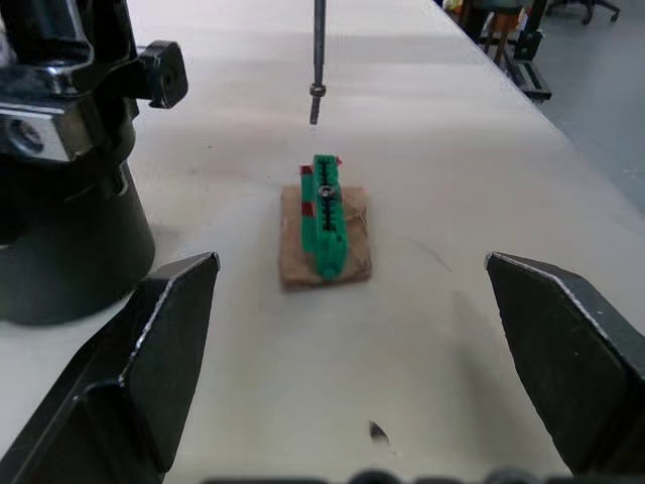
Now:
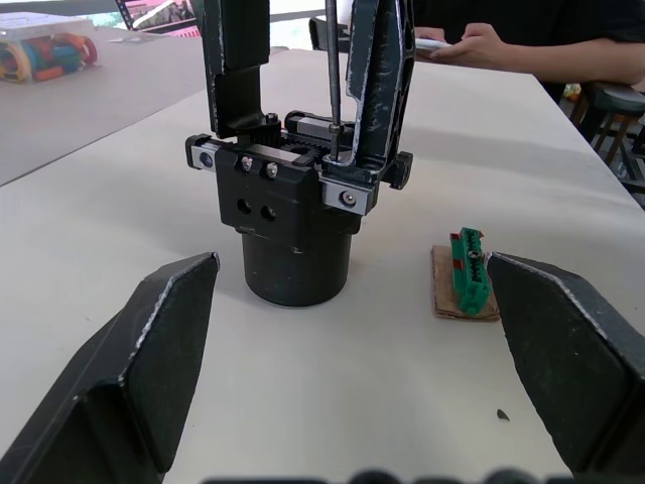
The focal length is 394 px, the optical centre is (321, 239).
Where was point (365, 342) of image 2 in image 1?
hidden
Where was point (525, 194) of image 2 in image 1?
[402, 103]
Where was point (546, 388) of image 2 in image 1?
on the gripper
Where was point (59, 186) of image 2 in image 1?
out of view
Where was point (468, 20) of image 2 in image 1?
out of view
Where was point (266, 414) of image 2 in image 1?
out of view
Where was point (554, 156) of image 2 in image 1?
[434, 57]
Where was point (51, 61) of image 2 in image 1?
out of view
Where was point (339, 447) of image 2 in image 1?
out of view
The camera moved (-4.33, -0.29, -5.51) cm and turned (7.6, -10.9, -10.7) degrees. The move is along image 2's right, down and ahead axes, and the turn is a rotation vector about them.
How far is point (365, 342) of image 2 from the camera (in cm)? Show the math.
Match in image 1: hidden, so can't triangulate
Depth ≈ 15.9 cm
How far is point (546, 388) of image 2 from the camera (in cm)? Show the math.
Match in image 1: it moves with the camera, so can't triangulate
Depth ≈ 7.6 cm
